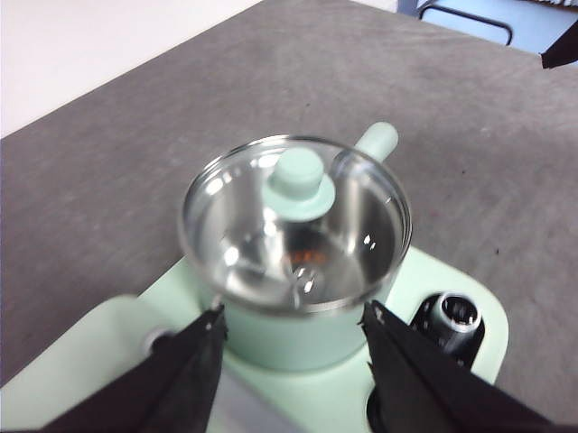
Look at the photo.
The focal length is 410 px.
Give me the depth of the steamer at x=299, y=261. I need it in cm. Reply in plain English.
The range from the camera to the steamer at x=299, y=261 is 30.4 cm.
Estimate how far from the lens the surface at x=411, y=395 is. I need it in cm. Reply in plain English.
From where the picture was taken, the surface at x=411, y=395 is about 8.4 cm away.
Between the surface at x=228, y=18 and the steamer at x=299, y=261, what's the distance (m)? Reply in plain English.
Taking depth into account, the surface at x=228, y=18 and the steamer at x=299, y=261 are 0.676 m apart.
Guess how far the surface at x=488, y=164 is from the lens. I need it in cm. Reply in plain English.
Seen from the camera, the surface at x=488, y=164 lies at a depth of 54.1 cm.
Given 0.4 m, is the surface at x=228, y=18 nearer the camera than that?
No.
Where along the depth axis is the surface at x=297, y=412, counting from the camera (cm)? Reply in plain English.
The surface at x=297, y=412 lies at roughly 28.3 cm from the camera.
